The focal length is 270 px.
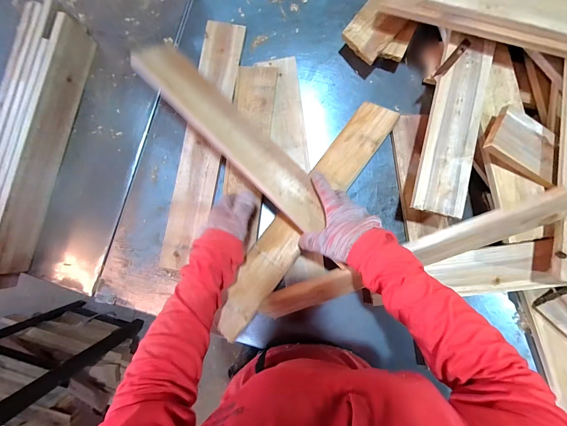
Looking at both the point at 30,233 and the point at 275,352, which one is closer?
the point at 275,352

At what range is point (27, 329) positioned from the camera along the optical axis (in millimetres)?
1014

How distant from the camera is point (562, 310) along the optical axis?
1.536 feet

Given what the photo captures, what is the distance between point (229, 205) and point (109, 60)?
1.371 feet

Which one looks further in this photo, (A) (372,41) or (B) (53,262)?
(B) (53,262)

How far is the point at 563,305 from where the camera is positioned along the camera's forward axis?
1.523 feet

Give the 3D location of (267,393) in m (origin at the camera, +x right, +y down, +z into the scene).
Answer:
(-0.013, 0.153, 0.225)

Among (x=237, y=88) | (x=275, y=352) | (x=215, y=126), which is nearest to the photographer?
(x=215, y=126)

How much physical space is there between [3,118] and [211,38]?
0.41m

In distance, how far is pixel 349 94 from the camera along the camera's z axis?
21.51 inches

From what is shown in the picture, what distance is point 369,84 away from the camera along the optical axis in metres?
0.55

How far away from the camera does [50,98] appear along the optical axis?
1.629ft

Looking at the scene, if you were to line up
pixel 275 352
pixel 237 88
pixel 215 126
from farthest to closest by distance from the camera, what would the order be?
pixel 237 88, pixel 275 352, pixel 215 126

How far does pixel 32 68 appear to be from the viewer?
0.49m

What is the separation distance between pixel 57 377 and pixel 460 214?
1.14 metres

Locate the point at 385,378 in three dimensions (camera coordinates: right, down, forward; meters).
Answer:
(0.089, 0.145, 0.234)

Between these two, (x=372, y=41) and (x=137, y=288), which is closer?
(x=372, y=41)

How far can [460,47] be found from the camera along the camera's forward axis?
45.6 cm

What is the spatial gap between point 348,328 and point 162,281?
1.291 ft

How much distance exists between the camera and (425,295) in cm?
32.5

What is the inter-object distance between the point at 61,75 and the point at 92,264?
378 mm

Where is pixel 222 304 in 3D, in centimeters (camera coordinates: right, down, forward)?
(-10.4, 15.8, 45.9)

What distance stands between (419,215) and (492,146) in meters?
0.16
